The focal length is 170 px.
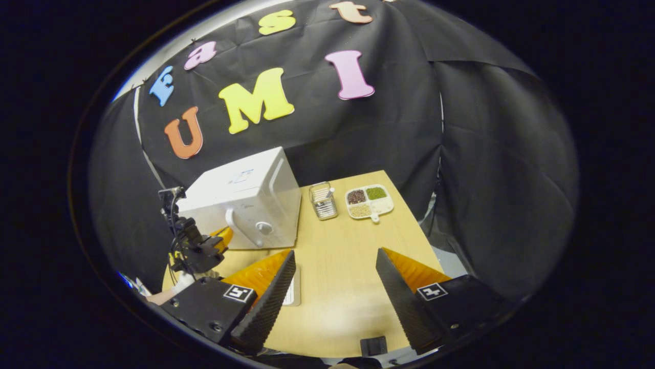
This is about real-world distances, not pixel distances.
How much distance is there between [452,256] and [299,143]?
139.1 cm

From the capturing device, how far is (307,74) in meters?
0.572

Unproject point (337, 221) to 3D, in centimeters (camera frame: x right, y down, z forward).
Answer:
(2.5, 12.8, 54.5)

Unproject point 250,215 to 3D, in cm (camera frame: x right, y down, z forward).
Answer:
(-20.0, 7.7, 37.0)

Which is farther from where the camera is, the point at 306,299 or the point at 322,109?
the point at 322,109

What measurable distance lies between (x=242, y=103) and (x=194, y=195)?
1.798 ft

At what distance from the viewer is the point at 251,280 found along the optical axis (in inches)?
3.33

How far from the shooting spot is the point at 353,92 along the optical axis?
62.1 centimetres

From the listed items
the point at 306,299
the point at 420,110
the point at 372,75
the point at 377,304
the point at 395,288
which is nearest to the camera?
the point at 395,288

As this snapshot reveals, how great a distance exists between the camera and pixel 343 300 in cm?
30.5

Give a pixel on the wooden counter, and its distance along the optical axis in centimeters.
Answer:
(343, 266), 39.4 centimeters

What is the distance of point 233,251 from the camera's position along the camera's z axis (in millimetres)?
504

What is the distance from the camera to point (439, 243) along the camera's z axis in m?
1.045

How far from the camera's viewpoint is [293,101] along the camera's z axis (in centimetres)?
65.3

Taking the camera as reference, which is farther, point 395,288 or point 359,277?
point 359,277

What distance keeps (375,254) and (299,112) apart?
724 millimetres

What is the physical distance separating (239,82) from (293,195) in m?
0.707

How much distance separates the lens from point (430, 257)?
33.9cm
